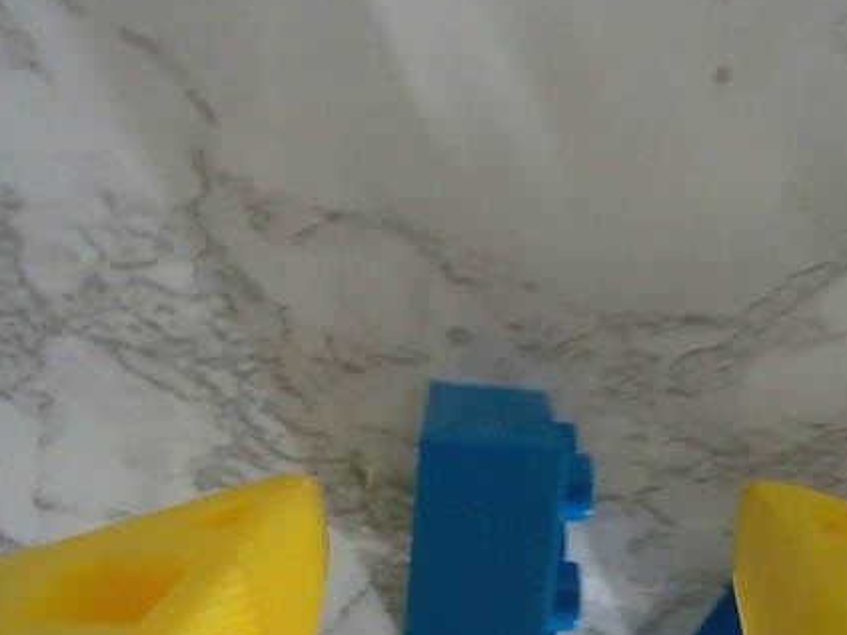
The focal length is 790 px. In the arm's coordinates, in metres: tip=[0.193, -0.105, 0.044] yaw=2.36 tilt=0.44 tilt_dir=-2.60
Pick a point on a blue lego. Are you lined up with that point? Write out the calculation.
Blue lego: pixel (486, 578)
Going straight down, the gripper lands at: (526, 503)
Offset right in the image: about -0.006 m
Offset up in the image: about -0.010 m
Image right, in the arm's axes = (cos(yaw), sin(yaw)) = (cos(2.36), sin(2.36)) = (-0.710, 0.704)
Image up, in the arm's axes = (-sin(yaw), cos(yaw)) = (-0.704, -0.710)
Move = offset right * image right + offset up * image up = -0.006 * (-0.710, 0.704) + (-0.010) * (-0.704, -0.710) = (0.011, 0.003) m
Goal = tip + move = (0.193, -0.105) + (0.011, 0.003) = (0.204, -0.102) m
Length of the move = sqrt(0.011^2 + 0.003^2) = 0.011 m
Lined up (within 0.02 m)? 0.011 < 0.02, so yes
